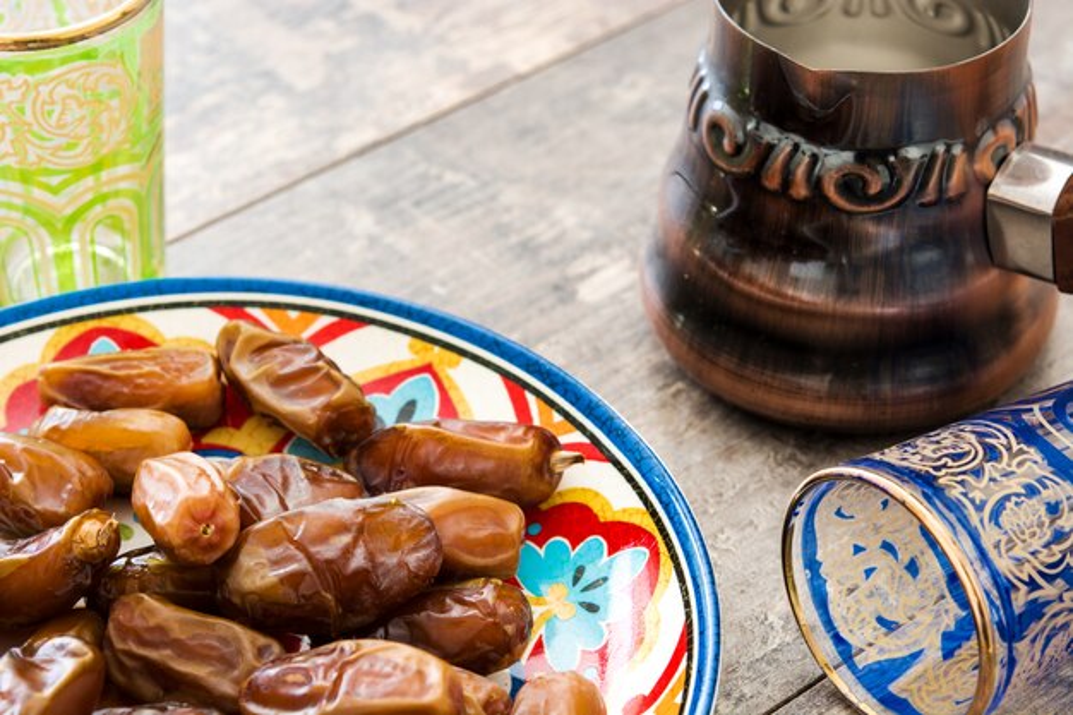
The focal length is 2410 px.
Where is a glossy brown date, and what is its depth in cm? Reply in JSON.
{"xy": [465, 460], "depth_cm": 42.5}
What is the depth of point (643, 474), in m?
0.429
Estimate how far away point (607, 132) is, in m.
0.562
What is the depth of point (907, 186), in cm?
43.7
